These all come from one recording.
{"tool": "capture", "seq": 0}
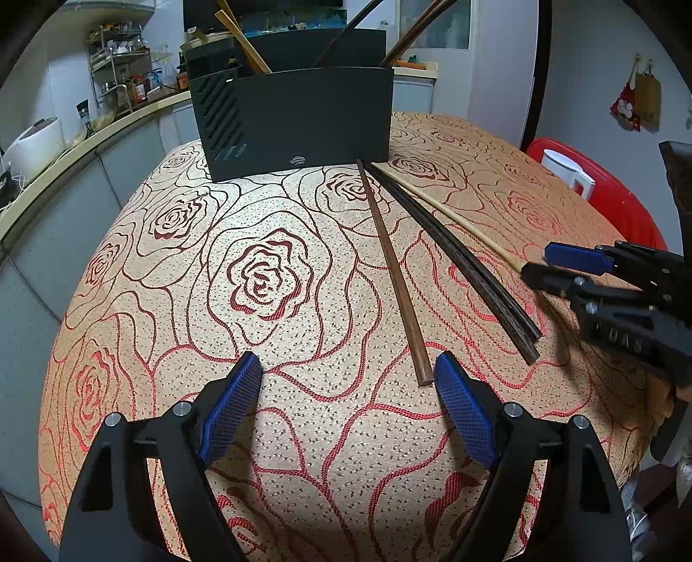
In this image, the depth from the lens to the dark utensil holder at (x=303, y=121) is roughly 23.2 centimetres.
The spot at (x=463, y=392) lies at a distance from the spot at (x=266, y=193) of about 22.9 centimetres.
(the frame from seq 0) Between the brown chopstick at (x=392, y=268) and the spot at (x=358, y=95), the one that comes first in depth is the brown chopstick at (x=392, y=268).
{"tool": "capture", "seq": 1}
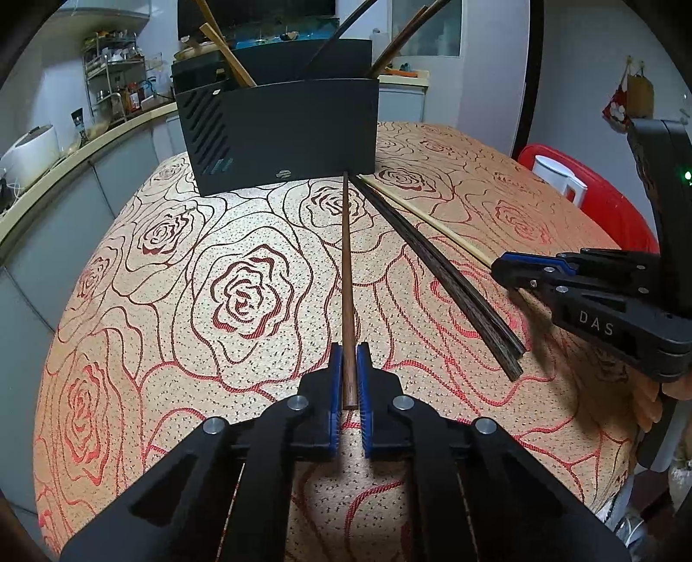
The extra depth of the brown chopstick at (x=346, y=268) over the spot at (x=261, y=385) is 5.2 centimetres.
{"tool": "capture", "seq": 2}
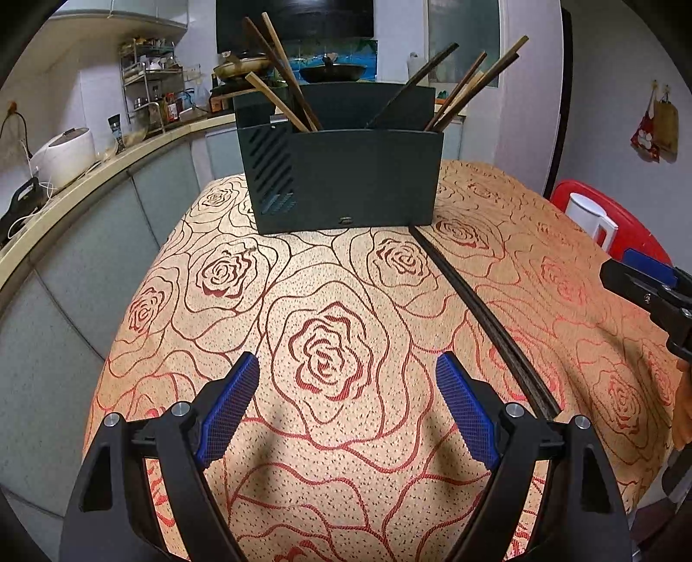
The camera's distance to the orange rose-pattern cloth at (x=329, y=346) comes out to 18.2 centimetres.
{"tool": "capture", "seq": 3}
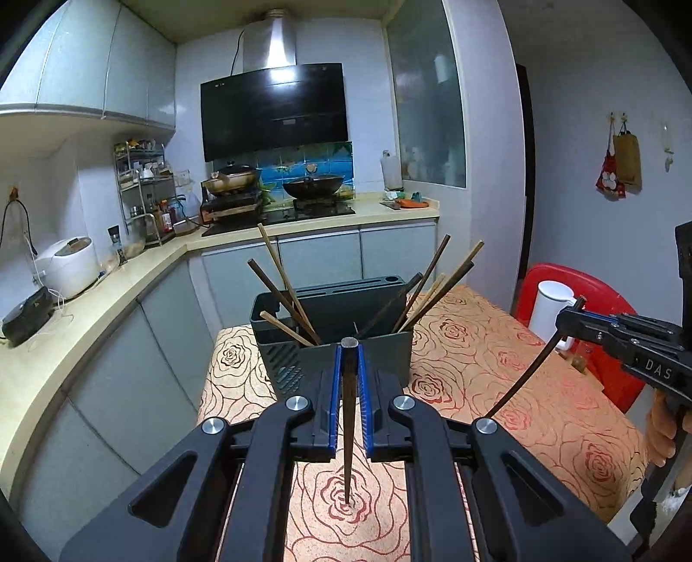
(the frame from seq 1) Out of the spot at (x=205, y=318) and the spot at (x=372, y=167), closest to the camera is the spot at (x=205, y=318).
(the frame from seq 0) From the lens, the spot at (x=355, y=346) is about 13.0 centimetres away.
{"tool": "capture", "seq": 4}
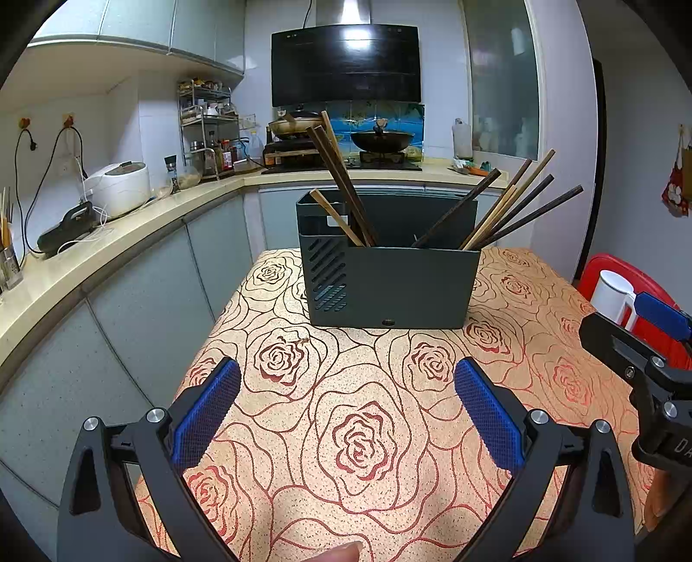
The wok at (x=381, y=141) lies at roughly 109.1 centimetres from the camera.
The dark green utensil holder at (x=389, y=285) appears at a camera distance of 30.7 centimetres.
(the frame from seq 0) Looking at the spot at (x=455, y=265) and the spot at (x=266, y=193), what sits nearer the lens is the spot at (x=455, y=265).
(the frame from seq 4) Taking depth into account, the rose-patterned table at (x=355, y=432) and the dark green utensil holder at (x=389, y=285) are 16.7 centimetres apart.
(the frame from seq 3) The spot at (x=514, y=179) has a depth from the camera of 88.0 centimetres.
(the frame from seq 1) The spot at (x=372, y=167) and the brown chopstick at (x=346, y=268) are 17.0 centimetres apart.
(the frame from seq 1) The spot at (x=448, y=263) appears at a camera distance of 17.2 centimetres.
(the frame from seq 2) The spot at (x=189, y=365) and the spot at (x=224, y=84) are 138.8 centimetres apart.
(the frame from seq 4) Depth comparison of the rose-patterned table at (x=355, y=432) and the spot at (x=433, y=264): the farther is the spot at (x=433, y=264).
